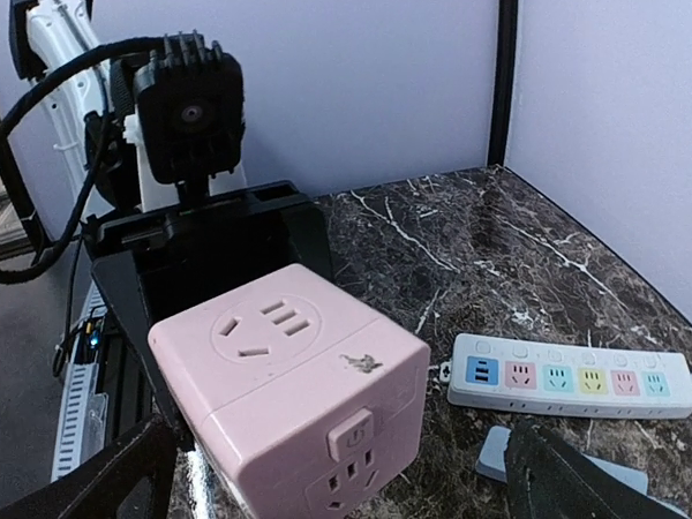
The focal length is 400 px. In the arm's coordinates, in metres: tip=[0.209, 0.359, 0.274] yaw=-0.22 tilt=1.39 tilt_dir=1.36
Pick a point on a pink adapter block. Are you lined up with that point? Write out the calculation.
Pink adapter block: at (296, 383)
Spot straight below the gripper: (342, 444)
Gap right in the picture ≈ -0.011 m
Gap up in the picture ≈ 0.006 m
Picture right, in the arm's axes = (cos(yaw), sin(yaw)) = (cos(-0.22), sin(-0.22)) = (0.976, -0.218)
Picture up, in the arm's axes = (-sin(yaw), cos(yaw)) = (0.218, 0.976)
Move = gap right × picture right + gap up × picture up = -0.011 × (0.976, -0.218) + 0.006 × (0.218, 0.976) = (-0.009, 0.008) m
Goal = tip + move = (0.209, 0.359) + (-0.009, 0.008) = (0.200, 0.367) m
Length of the move = √((-0.009)² + 0.008²) = 0.012 m
Lined up (within 0.02 m)? 0.012 < 0.02, so yes
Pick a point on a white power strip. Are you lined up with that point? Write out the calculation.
White power strip: at (498, 374)
Spot straight below the gripper: (342, 444)
Gap right in the picture ≈ 0.154 m
Gap up in the picture ≈ 0.176 m
Picture right, in the arm's axes = (cos(yaw), sin(yaw)) = (cos(-0.22), sin(-0.22)) = (0.976, -0.218)
Picture up, in the arm's axes = (-sin(yaw), cos(yaw)) = (0.218, 0.976)
Move = gap right × picture right + gap up × picture up = 0.154 × (0.976, -0.218) + 0.176 × (0.218, 0.976) = (0.189, 0.138) m
Goal = tip + move = (0.209, 0.359) + (0.189, 0.138) = (0.398, 0.497) m
Length of the move = √(0.189² + 0.138²) = 0.234 m
Lined up (within 0.02 m)? 0.234 ≥ 0.02, so no
